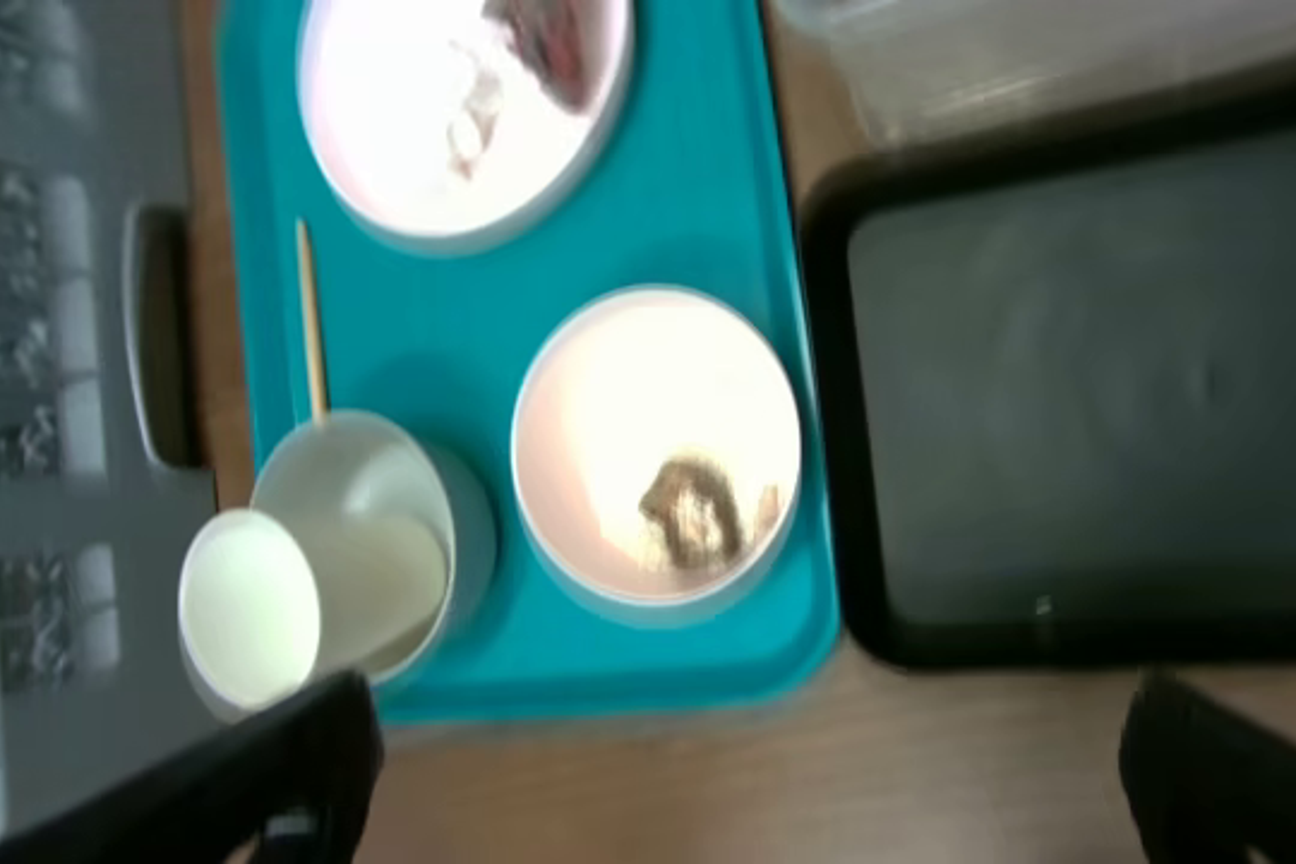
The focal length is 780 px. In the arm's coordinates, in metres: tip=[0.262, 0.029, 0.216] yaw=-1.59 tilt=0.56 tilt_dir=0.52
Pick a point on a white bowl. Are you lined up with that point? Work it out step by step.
White bowl: pixel (658, 457)
Going straight down, the gripper lands at: (921, 542)
Error right in the picture ≈ -0.107 m
Error up in the picture ≈ 0.033 m
Picture right, in the arm's axes = (cos(yaw), sin(yaw)) = (cos(-1.59), sin(-1.59)) = (-0.019, -1.000)
Picture up, in the arm's axes = (-sin(yaw), cos(yaw)) = (1.000, -0.019)
Move = error right · picture right + error up · picture up = -0.107 · (-0.019, -1.000) + 0.033 · (1.000, -0.019) = (0.035, 0.106) m
Target = tip + move = (0.262, 0.029) + (0.035, 0.106) = (0.297, 0.135) m
Length of the move = √(0.035² + 0.106²) = 0.112 m
Lined up (within 0.02 m)? 0.112 ≥ 0.02, so no
